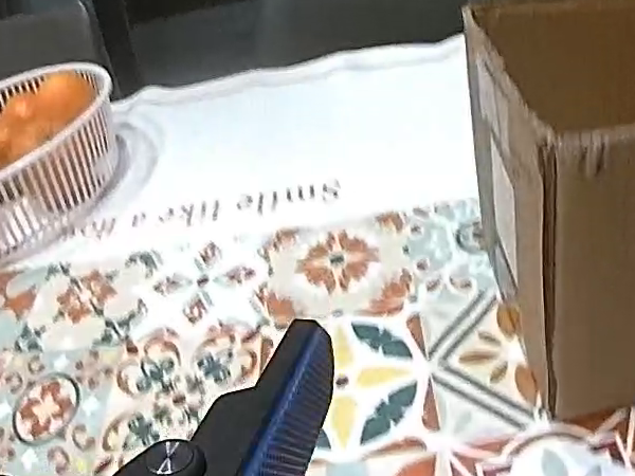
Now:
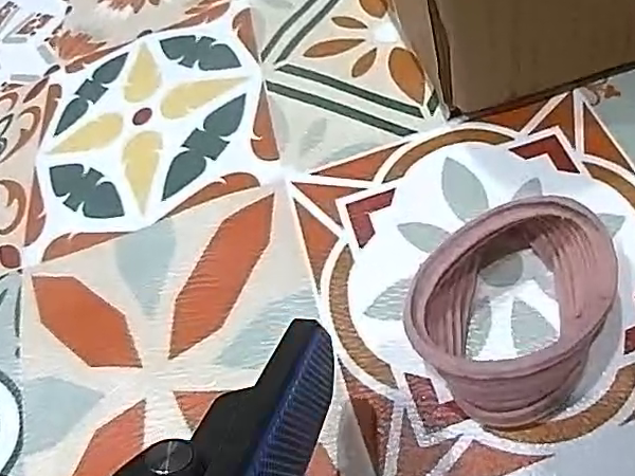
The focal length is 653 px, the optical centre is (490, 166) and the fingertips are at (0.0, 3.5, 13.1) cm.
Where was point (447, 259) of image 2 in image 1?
out of view
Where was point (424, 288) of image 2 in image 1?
out of view
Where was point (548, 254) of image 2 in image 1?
out of view
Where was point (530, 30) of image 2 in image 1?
[607, 381]
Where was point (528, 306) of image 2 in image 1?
out of view
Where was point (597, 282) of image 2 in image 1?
out of view
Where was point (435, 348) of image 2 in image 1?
out of view
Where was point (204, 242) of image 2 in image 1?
out of view
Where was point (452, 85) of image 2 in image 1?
[555, 402]
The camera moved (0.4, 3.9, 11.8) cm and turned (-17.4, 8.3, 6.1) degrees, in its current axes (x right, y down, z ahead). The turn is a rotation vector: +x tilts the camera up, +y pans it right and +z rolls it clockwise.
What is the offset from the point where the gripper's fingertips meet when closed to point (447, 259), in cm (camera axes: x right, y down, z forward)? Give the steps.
Same point in image 1: out of view, so can't triangulate
Depth by eye ≈ 13.5 cm
Right of the camera = (x − centre x) × depth ÷ focal length = (447 − 490) × 13.5 ÷ 653 = -0.9 cm
Down from the camera = (y − centre y) × depth ÷ focal length = (259 − 166) × 13.5 ÷ 653 = 1.9 cm
From the fingertips = (right, down, depth) − fingertips = (-0.9, 1.9, 13.5) − (0.0, 3.5, 13.1) = (-0.9, -1.6, 0.4) cm
Between the fingers? maybe
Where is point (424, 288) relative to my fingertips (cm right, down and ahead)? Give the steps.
Same point in image 1: out of view, so can't triangulate
Depth by eye ≈ 13.2 cm
Right of the camera = (x − centre x) × depth ÷ focal length = (424 − 490) × 13.2 ÷ 653 = -1.3 cm
Down from the camera = (y − centre y) × depth ÷ focal length = (288 − 166) × 13.2 ÷ 653 = 2.5 cm
From the fingertips = (right, down, depth) − fingertips = (-1.3, 2.5, 13.2) − (0.0, 3.5, 13.1) = (-1.3, -1.0, 0.1) cm
Between the fingers? yes
